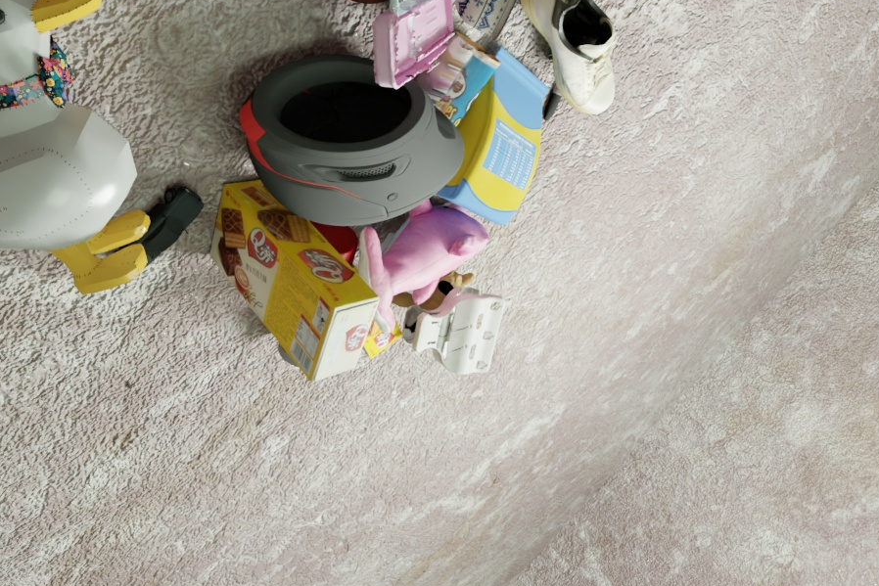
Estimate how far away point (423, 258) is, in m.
1.155
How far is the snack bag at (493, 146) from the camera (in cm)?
121.0
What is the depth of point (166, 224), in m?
0.956
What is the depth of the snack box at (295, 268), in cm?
100.0
